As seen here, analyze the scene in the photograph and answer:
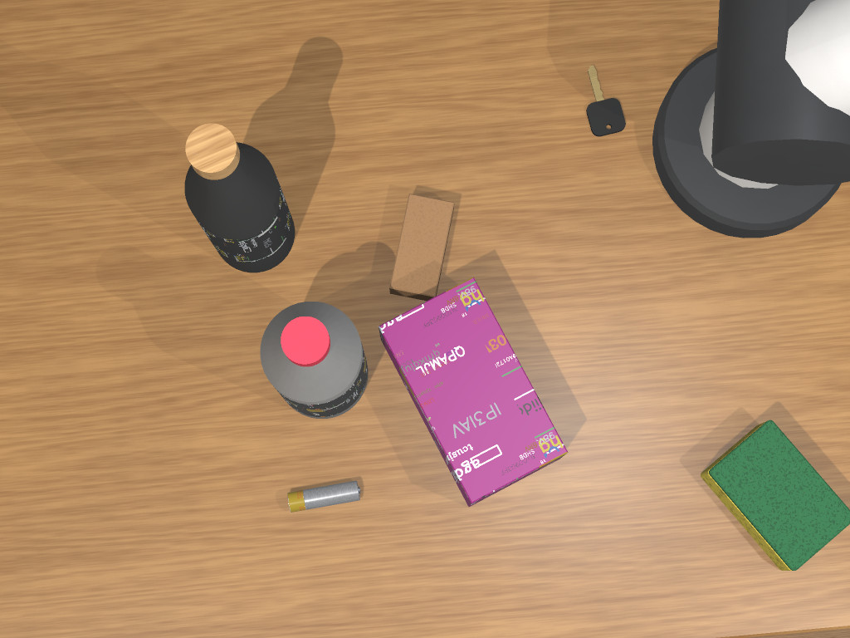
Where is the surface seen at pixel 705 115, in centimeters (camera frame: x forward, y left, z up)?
(108.8, -19.9, 14.4)

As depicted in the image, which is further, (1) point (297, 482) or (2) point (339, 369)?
(1) point (297, 482)

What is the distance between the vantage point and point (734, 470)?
1061mm

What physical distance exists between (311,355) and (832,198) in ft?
1.41

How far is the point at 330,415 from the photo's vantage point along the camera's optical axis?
42.93 inches

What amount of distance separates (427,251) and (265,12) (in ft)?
0.74

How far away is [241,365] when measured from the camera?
43.79 inches

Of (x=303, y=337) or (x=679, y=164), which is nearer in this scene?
(x=303, y=337)

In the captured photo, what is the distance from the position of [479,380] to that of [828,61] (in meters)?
0.31

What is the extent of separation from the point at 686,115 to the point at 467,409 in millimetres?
271

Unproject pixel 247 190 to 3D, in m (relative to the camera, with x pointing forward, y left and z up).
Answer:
(0.958, 0.111, 0.080)

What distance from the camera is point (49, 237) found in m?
1.13

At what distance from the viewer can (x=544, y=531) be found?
3.586ft

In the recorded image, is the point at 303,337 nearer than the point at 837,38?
No

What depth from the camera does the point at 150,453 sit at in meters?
1.10

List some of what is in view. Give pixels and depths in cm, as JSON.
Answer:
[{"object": "box", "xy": [471, 391], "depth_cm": 104.2}]

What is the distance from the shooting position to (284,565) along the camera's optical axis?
108.9 centimetres

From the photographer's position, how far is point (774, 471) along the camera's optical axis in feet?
3.48
